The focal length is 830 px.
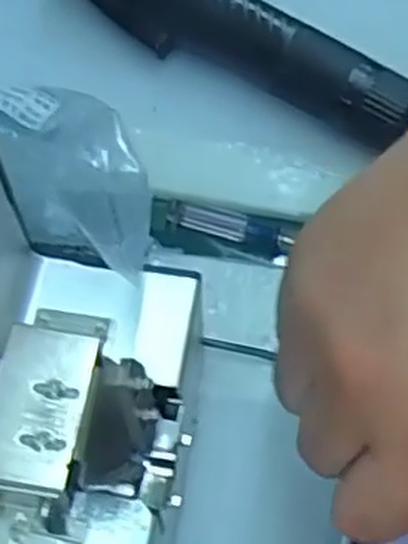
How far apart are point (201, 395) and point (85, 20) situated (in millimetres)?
204

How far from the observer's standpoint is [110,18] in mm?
414

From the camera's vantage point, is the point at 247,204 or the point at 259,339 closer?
the point at 259,339

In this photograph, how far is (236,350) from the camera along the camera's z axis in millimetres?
333

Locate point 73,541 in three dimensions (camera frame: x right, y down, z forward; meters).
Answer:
(-0.036, 0.074, 0.229)

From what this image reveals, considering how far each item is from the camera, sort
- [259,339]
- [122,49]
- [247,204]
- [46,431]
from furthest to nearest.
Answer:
[122,49], [247,204], [259,339], [46,431]

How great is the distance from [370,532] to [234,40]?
0.784ft

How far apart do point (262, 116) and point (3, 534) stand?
0.774 feet

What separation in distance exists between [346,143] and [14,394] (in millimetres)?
216

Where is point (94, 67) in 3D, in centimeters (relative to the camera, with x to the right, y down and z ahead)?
(-5.4, -10.0, 41.2)

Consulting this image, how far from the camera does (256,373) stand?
33.0 cm

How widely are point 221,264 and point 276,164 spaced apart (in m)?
0.060

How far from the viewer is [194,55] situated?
1.326 ft

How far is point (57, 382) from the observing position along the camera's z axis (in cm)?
22.7

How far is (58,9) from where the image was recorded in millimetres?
424

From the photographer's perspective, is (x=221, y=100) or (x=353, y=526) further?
(x=221, y=100)

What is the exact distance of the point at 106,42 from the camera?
0.415 m

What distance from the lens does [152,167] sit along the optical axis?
0.381m

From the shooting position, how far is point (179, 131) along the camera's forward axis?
394mm

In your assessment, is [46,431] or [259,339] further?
[259,339]

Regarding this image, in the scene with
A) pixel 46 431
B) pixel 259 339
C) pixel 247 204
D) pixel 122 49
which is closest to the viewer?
pixel 46 431

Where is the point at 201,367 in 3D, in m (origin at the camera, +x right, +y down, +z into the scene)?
(-0.001, 0.038, 0.331)

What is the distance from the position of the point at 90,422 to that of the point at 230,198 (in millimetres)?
173
